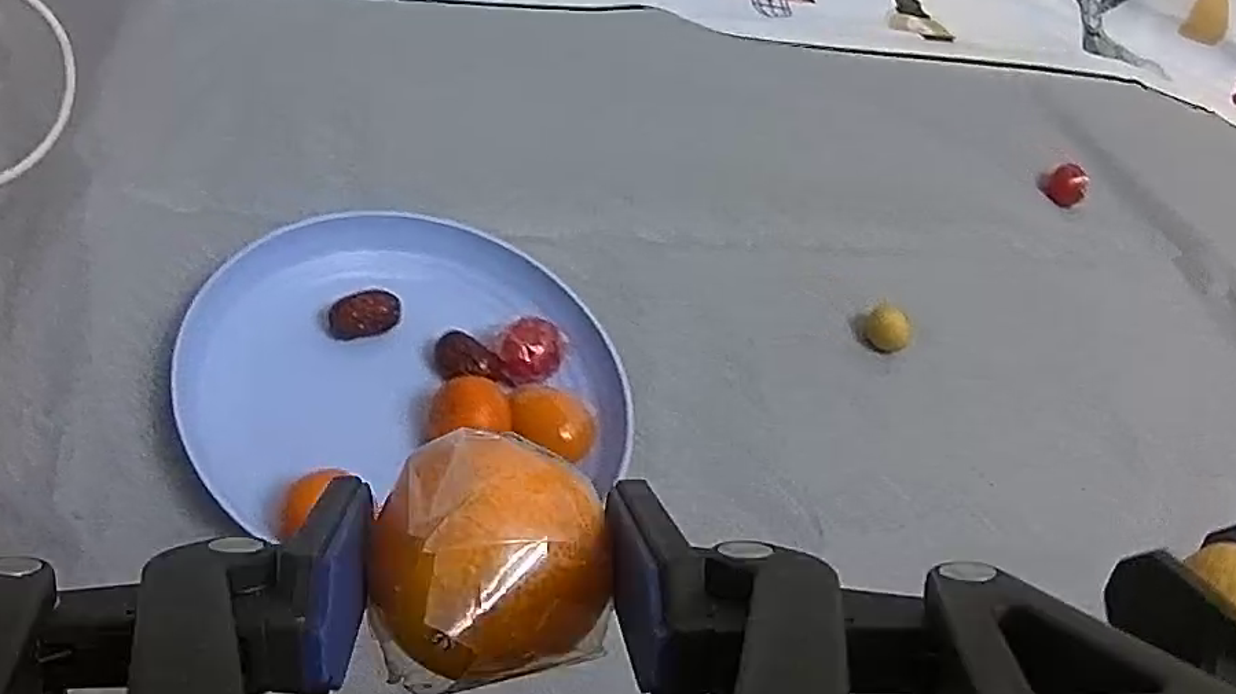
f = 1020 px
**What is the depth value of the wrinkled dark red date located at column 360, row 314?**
Estimated at 451 mm.

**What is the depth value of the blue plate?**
Estimated at 422 mm.

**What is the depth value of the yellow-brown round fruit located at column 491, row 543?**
Estimated at 124 mm.

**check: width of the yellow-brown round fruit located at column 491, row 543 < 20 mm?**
No.

